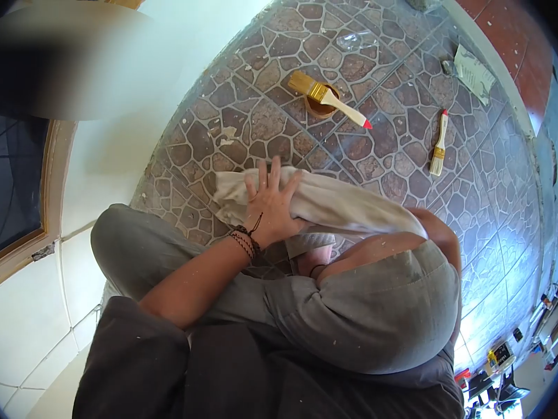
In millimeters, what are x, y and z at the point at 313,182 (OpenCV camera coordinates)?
(65, -51, 398)

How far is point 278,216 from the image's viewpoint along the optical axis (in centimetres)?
35.7

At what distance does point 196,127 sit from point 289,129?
0.725 feet

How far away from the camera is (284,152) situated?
18.05 inches

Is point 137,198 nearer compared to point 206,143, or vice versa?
point 206,143

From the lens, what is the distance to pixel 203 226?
54.9 centimetres

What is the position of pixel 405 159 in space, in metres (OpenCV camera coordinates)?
(0.285, -0.111, 0.414)

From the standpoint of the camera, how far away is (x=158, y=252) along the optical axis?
0.272 m

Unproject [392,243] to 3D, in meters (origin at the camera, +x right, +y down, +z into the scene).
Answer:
(0.093, 0.027, 0.157)

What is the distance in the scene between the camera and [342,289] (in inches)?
6.58

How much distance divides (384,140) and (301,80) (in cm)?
22.6

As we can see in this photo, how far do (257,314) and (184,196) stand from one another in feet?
1.208

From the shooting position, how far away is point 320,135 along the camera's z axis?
17.00 inches

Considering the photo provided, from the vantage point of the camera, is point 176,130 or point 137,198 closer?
point 176,130

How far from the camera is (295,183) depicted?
0.385m

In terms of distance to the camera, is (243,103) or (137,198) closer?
(243,103)

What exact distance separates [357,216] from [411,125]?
0.263 metres

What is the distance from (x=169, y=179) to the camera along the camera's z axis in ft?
1.684

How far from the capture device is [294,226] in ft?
1.229

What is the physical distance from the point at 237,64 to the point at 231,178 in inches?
10.53

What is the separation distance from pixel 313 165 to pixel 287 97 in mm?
158
